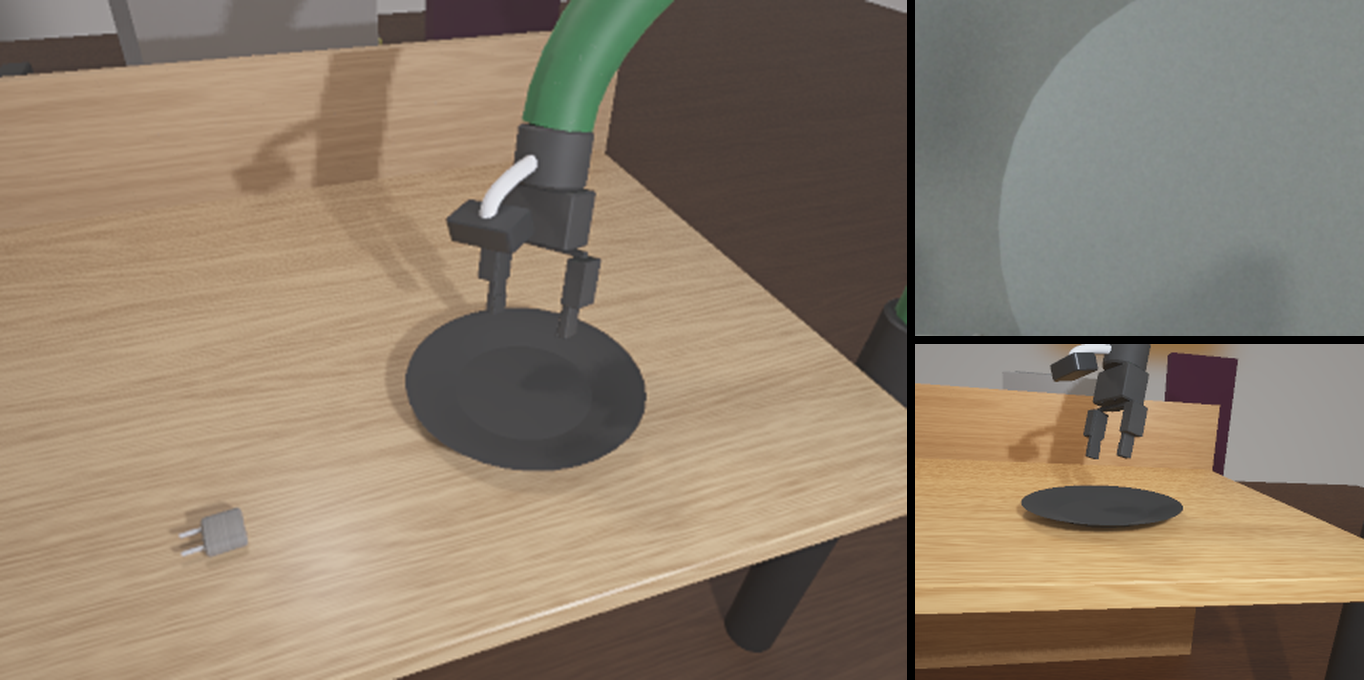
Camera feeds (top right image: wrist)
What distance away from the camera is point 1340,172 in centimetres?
19.1

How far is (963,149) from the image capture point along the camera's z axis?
0.702 ft

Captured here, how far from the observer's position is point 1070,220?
8.35 inches

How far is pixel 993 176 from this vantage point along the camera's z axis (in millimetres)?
216

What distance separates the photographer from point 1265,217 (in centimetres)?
19.8

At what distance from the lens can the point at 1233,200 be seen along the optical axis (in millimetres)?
199

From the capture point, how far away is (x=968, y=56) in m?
0.208
